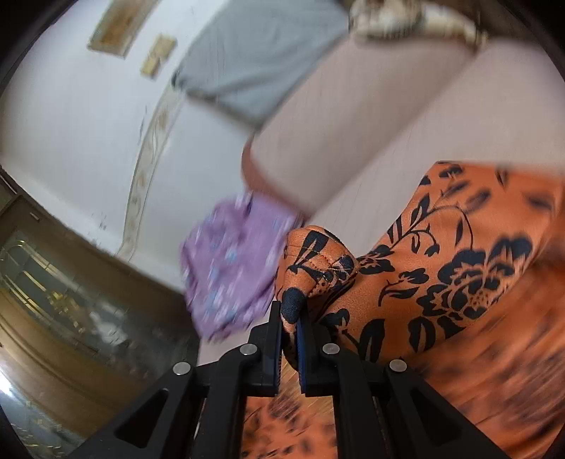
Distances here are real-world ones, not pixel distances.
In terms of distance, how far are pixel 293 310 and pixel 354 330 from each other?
0.107 feet

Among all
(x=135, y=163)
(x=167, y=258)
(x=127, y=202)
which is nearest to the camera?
(x=135, y=163)

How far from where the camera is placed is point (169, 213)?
888 millimetres

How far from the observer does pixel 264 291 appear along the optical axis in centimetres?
47.3

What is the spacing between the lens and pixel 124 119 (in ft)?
1.873

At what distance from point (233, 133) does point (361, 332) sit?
0.747 m

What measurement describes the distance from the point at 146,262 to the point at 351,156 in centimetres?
118.1

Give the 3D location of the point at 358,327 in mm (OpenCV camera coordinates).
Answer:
(35, 39, 97)

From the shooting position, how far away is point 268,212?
51.9 centimetres

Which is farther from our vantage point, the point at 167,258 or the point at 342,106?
the point at 167,258

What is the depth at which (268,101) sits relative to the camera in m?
0.476

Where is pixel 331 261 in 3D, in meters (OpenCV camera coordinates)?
(0.022, 0.006, 0.106)

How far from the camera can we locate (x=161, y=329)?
3.092ft

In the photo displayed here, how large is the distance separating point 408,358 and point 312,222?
16.54 inches

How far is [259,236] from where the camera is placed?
528mm

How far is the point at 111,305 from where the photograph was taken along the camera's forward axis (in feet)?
2.679

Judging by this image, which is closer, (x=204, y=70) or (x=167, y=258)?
(x=204, y=70)

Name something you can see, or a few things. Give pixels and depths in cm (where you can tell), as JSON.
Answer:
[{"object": "grey cushion", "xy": [261, 59]}, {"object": "white wall", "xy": [88, 123]}, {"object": "orange garment", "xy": [441, 268]}, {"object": "purple garment", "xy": [229, 261], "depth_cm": 51.7}, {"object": "pale sofa backrest", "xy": [335, 141], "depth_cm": 40.4}]
